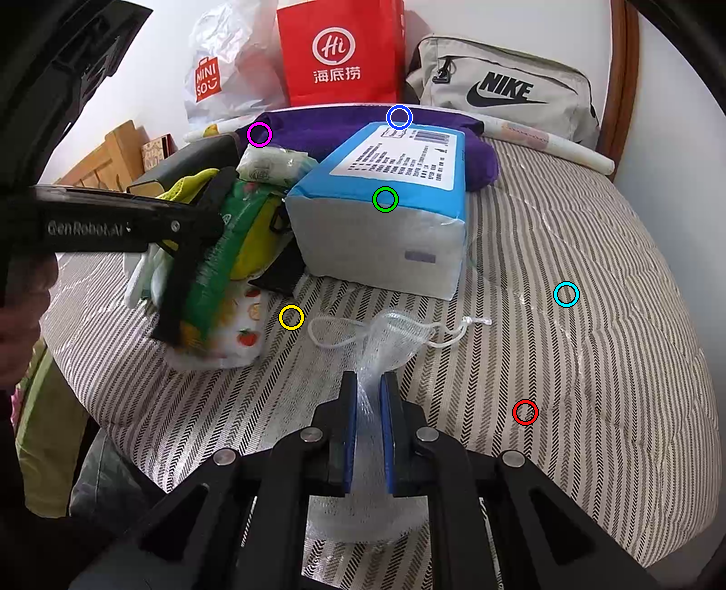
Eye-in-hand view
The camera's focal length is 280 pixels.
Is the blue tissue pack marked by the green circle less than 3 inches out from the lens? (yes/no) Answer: No.
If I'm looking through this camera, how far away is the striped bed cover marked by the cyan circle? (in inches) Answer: 6.1 inches.
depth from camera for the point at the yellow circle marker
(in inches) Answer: 6.0 inches.
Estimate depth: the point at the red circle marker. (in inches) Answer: 4.4 inches.
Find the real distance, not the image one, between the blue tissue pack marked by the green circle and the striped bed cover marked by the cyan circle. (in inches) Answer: 5.5 inches.
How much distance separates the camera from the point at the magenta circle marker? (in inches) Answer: 14.6 inches.
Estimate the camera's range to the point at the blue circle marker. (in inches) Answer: 14.0 inches.
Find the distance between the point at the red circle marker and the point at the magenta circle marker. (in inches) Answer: 19.6 inches.
